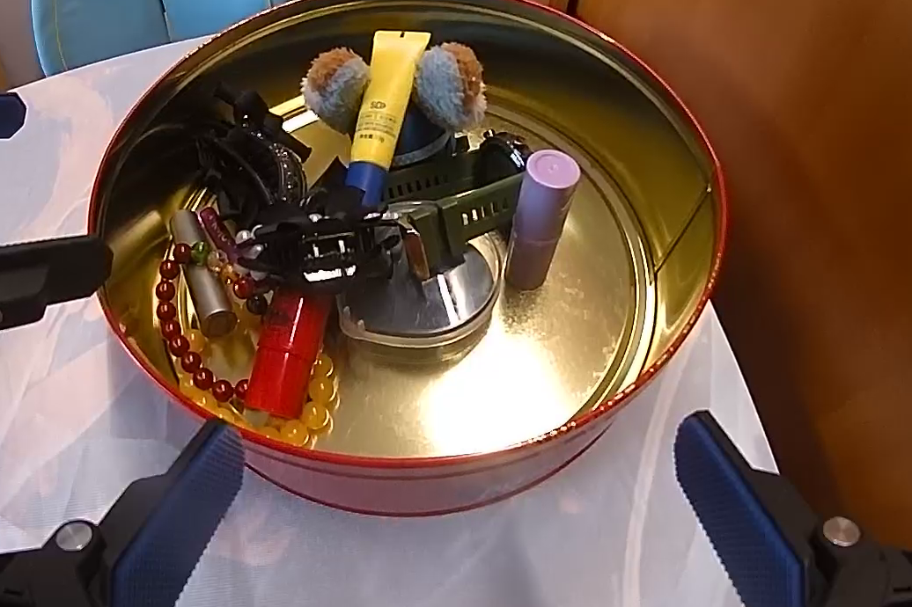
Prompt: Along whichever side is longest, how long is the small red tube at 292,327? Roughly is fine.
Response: It comes to about 50 mm.

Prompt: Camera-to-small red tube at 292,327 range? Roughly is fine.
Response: The depth is 207 mm.

